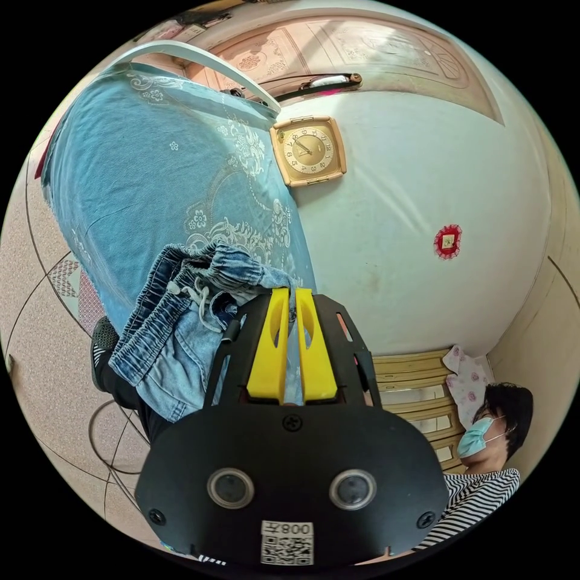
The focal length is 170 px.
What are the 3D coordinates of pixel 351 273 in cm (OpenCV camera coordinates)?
(53.3, -19.0, 146.3)

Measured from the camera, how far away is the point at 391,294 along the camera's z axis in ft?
4.90

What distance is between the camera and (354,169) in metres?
0.91

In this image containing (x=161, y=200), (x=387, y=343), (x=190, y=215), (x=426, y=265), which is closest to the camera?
(x=161, y=200)

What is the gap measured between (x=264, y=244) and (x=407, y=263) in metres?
1.24

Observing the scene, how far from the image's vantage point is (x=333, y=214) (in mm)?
1163

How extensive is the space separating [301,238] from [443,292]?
151.1 centimetres

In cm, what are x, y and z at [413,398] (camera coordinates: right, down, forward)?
(159.6, 135.7, 162.3)

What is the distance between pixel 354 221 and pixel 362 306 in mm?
892

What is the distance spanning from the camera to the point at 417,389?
5.545 ft

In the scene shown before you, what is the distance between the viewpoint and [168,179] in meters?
0.26

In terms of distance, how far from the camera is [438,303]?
4.578ft

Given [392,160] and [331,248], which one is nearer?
[392,160]

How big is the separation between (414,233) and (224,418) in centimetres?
151.4

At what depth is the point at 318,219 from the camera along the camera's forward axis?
121.5cm

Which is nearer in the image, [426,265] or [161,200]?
[161,200]

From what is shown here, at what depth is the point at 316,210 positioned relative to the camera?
3.841 ft
